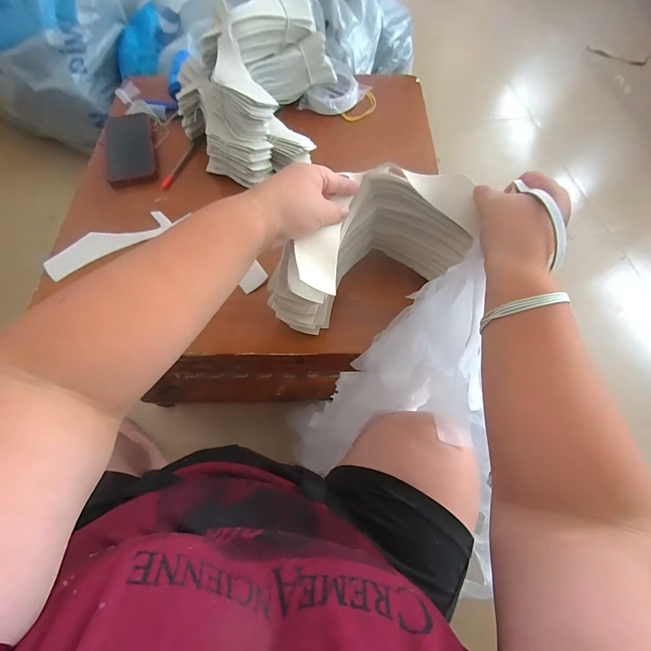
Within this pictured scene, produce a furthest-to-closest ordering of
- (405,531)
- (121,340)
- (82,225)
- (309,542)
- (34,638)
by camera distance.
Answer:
(82,225)
(405,531)
(309,542)
(121,340)
(34,638)

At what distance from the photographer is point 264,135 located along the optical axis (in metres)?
0.490

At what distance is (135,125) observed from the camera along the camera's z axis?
580 mm

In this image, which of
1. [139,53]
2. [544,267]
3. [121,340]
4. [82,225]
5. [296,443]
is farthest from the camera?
[139,53]

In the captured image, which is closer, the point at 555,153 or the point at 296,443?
the point at 296,443

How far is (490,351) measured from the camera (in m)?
0.292

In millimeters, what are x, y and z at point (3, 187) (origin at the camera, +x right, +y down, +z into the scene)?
(-1156, -494, 1152)

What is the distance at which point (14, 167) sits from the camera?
3.869 ft

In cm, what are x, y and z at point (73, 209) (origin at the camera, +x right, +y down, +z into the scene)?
(-40.9, -18.9, 52.2)

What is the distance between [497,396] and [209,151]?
1.724 feet

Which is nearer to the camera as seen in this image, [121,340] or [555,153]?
[121,340]

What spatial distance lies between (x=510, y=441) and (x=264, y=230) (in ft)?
0.887

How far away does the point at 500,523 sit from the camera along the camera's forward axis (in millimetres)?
256

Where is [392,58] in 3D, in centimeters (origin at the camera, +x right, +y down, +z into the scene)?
(22.4, -88.9, 106.7)

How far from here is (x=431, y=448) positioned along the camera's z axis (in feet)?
1.295

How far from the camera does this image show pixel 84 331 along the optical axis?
197mm

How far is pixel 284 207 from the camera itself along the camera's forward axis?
27.5 cm

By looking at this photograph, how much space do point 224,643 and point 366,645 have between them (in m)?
0.079

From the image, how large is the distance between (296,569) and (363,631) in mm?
57

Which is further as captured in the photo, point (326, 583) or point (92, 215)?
point (92, 215)

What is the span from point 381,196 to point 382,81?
43.7 cm

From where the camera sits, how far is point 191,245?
0.767 feet

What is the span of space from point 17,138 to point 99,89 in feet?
1.675
